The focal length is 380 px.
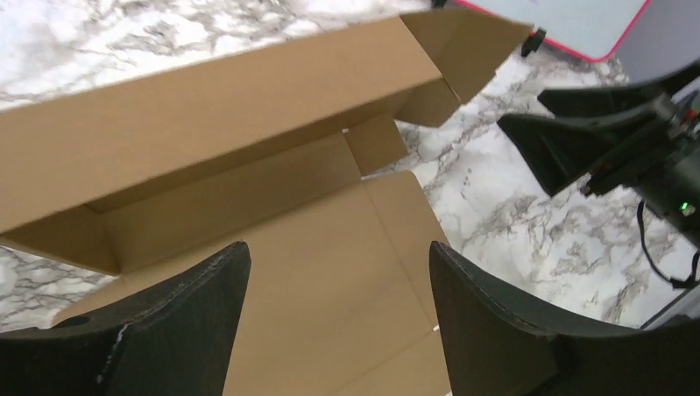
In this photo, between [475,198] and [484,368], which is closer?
[484,368]

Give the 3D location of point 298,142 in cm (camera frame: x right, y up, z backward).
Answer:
(-5.3, 5.8, -39.7)

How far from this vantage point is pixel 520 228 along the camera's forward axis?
47.0 centimetres

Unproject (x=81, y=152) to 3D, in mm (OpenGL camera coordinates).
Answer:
(-133, 22, -189)

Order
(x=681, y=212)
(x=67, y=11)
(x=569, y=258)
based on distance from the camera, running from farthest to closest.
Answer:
(x=569, y=258), (x=67, y=11), (x=681, y=212)

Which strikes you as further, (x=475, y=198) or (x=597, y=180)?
(x=475, y=198)

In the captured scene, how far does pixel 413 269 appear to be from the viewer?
41.5 cm

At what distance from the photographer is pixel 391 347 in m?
0.385

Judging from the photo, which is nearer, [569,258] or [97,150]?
[97,150]

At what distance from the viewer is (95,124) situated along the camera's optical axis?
0.195m

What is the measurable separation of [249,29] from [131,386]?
1.457 ft

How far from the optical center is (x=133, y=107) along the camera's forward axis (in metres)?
0.203

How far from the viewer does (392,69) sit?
0.246 m

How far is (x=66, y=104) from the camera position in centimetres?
19.5

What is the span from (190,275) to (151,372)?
35mm

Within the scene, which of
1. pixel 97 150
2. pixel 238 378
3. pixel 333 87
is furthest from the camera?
pixel 238 378

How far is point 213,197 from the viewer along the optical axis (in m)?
0.379

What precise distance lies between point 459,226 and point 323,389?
0.232 meters

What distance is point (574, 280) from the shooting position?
1.542ft

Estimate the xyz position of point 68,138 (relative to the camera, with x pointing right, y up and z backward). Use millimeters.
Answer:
(-140, 29, -190)

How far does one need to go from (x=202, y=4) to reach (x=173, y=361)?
1.481 ft

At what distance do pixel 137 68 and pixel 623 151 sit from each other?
0.444 metres

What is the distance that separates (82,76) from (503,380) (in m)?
0.450
